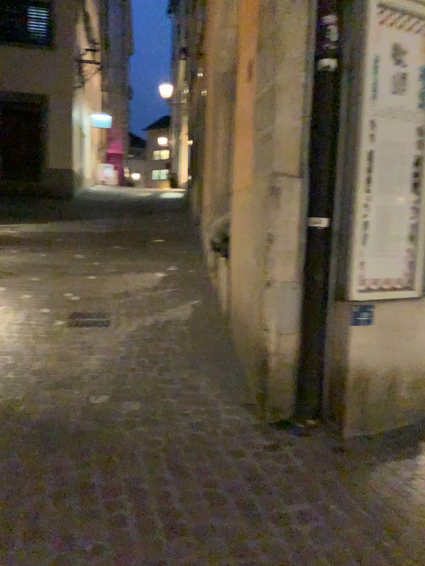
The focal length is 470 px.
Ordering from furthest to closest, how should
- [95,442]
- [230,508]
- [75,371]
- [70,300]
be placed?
1. [70,300]
2. [75,371]
3. [95,442]
4. [230,508]

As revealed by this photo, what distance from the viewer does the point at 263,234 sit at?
8.69ft

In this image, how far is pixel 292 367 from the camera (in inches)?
108

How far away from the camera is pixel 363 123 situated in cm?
255

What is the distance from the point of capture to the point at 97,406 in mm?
2760

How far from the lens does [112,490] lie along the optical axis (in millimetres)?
2020

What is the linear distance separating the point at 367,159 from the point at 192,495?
6.33ft

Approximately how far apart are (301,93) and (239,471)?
79.4 inches

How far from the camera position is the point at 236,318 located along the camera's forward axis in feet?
11.3

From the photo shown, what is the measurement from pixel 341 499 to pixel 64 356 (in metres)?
2.23

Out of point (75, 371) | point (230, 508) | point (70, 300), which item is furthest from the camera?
point (70, 300)

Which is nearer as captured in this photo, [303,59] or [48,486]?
[48,486]

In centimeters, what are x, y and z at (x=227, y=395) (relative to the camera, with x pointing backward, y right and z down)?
(-303, 11, 77)

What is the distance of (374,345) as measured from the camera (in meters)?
2.70

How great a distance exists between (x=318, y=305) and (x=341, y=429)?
0.70 meters

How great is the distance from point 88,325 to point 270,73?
2.62 metres

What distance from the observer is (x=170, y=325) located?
422cm

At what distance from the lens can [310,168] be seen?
2.65 metres

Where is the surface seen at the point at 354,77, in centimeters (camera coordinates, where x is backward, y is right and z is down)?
(-250, 76, -106)

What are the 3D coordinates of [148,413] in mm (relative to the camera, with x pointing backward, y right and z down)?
(-2721, -365, 789)

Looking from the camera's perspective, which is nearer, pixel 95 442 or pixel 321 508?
pixel 321 508

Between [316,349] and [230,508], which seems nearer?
[230,508]

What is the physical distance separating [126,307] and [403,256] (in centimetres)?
279
